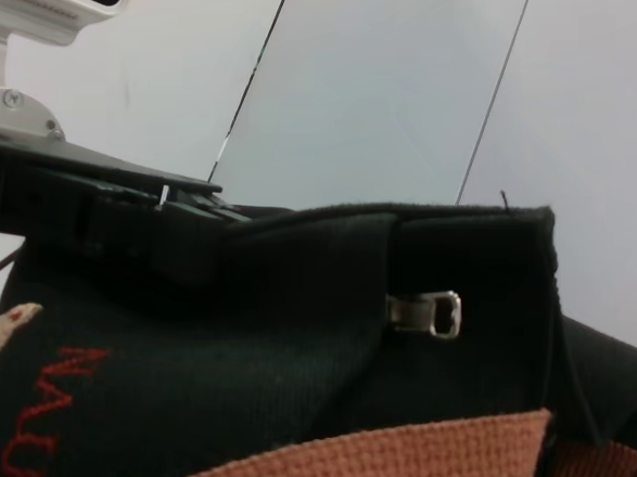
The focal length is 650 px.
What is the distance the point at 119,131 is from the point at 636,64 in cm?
59.1

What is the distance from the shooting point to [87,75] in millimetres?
792

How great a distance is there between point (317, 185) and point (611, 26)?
366 mm

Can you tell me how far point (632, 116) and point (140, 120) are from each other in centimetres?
57.3

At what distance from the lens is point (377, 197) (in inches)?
30.03

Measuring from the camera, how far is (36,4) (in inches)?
12.35

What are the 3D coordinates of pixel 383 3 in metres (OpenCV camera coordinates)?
(0.085, -0.307, 0.864)

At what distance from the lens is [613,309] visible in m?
0.582

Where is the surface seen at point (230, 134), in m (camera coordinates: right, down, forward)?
(-0.127, -0.150, 0.953)

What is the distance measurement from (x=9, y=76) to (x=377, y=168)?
0.423m

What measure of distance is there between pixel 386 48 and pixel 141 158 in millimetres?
346

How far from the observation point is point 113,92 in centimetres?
81.9

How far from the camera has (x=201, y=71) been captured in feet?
2.968

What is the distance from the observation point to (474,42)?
759mm

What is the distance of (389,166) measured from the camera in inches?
30.23

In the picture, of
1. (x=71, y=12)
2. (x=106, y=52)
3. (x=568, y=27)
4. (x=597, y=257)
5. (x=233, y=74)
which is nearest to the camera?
(x=71, y=12)

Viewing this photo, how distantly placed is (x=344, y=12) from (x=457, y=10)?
177mm

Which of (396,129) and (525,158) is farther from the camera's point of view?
(396,129)

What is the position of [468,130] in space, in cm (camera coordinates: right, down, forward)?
(16.4, -11.9, 72.3)

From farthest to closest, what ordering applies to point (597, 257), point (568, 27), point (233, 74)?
point (233, 74) > point (568, 27) > point (597, 257)

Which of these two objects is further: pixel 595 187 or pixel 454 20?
pixel 454 20

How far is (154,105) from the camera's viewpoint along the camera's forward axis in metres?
0.862

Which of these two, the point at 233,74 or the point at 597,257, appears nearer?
the point at 597,257
